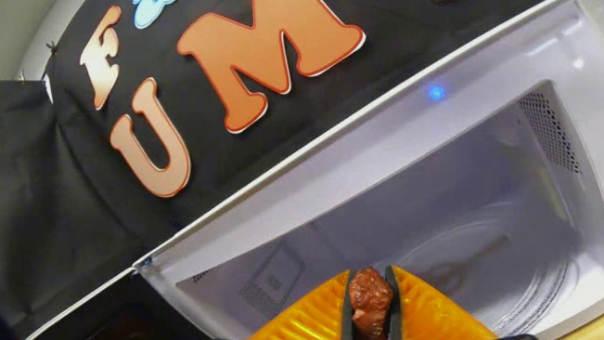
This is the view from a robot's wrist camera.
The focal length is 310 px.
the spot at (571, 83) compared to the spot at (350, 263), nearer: The spot at (571, 83)
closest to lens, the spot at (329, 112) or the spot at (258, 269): The spot at (258, 269)
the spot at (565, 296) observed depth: 13 centimetres
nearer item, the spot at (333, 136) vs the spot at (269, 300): The spot at (333, 136)
